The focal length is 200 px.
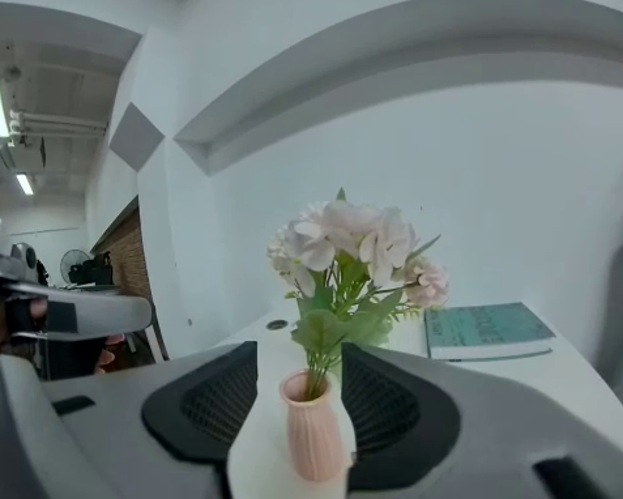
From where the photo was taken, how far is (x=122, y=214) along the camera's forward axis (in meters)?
1.240

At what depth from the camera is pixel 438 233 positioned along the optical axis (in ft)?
1.390

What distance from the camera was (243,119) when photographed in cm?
62.1

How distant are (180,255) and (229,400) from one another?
2.335 feet

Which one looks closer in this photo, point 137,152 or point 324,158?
point 324,158

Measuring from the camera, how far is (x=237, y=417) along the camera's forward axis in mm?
78

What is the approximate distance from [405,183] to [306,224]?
1.369 ft

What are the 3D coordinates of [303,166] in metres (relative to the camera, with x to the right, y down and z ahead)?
(-0.021, -0.243, 0.550)

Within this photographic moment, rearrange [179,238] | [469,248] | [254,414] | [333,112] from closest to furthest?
1. [254,414]
2. [469,248]
3. [333,112]
4. [179,238]

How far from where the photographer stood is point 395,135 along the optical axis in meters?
0.429

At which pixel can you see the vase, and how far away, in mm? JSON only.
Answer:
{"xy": [315, 429], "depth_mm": 142}

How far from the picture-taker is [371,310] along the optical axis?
0.465 feet

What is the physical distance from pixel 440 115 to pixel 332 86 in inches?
11.88

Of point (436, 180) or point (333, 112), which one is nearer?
point (436, 180)

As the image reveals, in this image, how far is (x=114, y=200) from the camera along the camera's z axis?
128.3cm

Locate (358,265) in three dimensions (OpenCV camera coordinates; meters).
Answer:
(0.029, 0.010, 0.118)

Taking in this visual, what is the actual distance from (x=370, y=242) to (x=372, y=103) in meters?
0.508

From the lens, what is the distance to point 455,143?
370 millimetres
